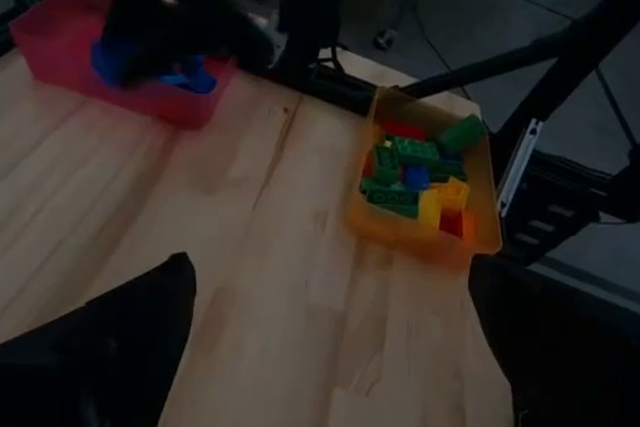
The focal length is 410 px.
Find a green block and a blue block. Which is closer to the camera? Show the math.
Green block: pixel (464, 133), depth ≈ 61.3 cm
Blue block: pixel (417, 173), depth ≈ 54.4 cm
Comparison: 54.4 < 61.3
Closer: blue block
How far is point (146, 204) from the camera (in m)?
0.456
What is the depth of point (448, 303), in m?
0.483
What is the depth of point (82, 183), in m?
0.449
